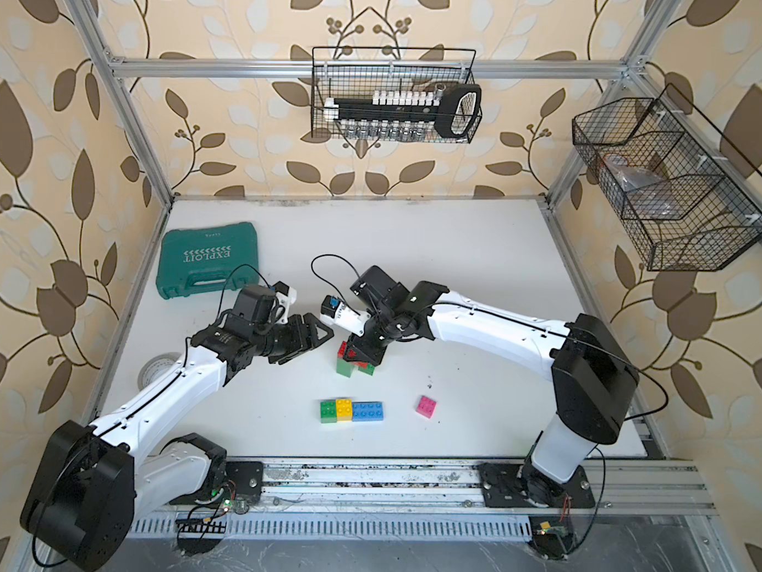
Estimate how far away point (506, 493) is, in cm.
74.1
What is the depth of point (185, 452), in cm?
62.6
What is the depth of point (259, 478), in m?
0.76
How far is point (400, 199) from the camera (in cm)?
124.0
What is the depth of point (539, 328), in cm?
49.9
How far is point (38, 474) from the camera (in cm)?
42.2
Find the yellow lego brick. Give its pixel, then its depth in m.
(344, 406), 0.816 m
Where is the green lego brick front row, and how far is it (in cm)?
(327, 408), 81.6 cm
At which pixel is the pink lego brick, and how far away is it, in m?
(426, 406), 0.830 m
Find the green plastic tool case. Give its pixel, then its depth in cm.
(201, 260), 102.8 cm
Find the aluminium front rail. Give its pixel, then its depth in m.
(319, 486), 0.767 m
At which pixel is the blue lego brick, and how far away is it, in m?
(362, 412), 0.827 m
